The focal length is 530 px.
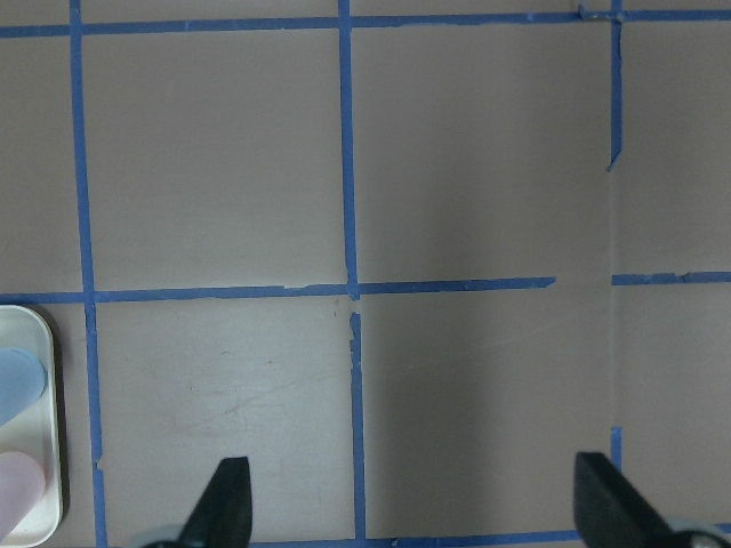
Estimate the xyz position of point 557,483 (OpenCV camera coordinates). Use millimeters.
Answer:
(178, 195, 497)

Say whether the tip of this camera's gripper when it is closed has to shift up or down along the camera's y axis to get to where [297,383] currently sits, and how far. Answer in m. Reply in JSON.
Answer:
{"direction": "down", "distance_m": 0.041}

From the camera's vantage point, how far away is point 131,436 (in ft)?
1.60

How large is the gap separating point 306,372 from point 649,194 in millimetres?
355

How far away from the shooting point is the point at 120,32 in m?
0.47

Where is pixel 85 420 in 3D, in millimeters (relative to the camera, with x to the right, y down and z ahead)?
(-261, 133, 488)

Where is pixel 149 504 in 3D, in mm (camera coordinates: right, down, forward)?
(-204, 212, 492)

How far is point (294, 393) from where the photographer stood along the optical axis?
0.49 meters

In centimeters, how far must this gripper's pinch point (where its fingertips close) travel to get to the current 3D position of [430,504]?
37.3

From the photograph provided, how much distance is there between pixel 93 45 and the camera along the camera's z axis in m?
0.47

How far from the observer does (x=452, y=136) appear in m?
0.48

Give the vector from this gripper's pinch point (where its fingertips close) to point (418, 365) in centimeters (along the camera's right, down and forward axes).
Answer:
(3.4, 2.6, 32.9)

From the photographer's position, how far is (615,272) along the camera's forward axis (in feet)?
1.60

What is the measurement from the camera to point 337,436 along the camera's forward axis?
0.49 metres

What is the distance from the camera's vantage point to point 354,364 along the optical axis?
0.49 metres

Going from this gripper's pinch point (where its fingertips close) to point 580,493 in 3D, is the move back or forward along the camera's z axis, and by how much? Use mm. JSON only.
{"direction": "back", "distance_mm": 19}

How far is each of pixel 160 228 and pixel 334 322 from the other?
0.18 metres

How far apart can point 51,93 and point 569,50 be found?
0.47 meters

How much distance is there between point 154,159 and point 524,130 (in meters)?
0.34

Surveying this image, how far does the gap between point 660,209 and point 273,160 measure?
357 mm

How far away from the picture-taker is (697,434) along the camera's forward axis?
19.56 inches

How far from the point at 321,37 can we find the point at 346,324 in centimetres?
26.0
